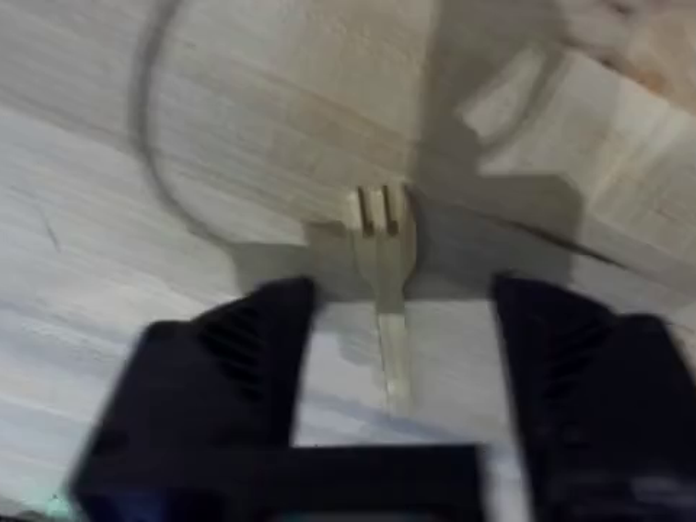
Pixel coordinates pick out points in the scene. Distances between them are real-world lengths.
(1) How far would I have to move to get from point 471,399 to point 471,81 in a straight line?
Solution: approximately 0.144 m
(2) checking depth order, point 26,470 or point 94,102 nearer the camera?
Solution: point 94,102
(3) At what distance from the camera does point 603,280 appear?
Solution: approximately 0.200 m
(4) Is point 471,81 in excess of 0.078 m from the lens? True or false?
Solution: true
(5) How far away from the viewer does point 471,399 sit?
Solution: approximately 0.241 m
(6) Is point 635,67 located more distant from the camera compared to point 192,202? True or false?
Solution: false
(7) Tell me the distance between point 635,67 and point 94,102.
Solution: approximately 0.170 m
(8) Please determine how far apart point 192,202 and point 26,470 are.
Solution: approximately 0.193 m
